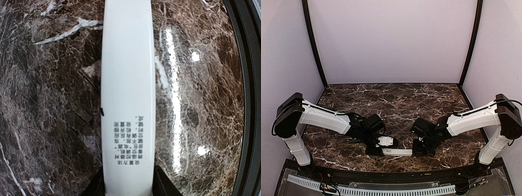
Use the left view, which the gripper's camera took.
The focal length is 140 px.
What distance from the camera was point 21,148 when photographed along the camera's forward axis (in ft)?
0.316

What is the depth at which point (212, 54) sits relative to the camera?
95mm

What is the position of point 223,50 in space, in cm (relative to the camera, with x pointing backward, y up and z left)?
(-9.5, 4.1, -8.2)

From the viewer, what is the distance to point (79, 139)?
96 mm

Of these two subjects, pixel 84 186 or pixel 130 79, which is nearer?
pixel 130 79

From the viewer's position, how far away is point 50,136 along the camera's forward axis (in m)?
0.096

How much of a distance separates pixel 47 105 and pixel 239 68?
0.165 meters

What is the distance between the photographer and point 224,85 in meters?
0.095

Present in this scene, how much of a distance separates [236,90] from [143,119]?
9.1 centimetres

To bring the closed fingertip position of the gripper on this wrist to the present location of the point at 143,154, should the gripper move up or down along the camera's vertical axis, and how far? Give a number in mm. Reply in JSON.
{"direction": "up", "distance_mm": 25}

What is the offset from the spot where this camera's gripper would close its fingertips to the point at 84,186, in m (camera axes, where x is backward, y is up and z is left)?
(-0.003, -0.018, 0.038)

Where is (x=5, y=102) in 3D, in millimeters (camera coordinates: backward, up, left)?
(-97, -4, 114)

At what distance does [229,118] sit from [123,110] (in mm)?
92

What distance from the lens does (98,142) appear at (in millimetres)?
96

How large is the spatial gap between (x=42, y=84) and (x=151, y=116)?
8.5 cm

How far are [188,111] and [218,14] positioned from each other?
0.317 ft

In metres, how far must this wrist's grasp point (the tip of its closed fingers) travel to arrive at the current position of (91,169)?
0.030

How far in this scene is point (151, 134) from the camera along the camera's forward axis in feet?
0.228

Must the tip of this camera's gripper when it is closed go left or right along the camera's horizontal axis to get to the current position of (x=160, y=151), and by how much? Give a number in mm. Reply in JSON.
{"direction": "right", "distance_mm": 22}

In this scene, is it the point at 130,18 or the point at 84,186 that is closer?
the point at 130,18

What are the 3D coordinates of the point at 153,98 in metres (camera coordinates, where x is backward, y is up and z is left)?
(-0.070, 0.000, -0.013)

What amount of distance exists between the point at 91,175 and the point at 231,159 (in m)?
0.123

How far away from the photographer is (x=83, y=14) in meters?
0.096

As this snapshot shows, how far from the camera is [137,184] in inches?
2.74

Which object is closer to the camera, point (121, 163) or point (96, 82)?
point (121, 163)
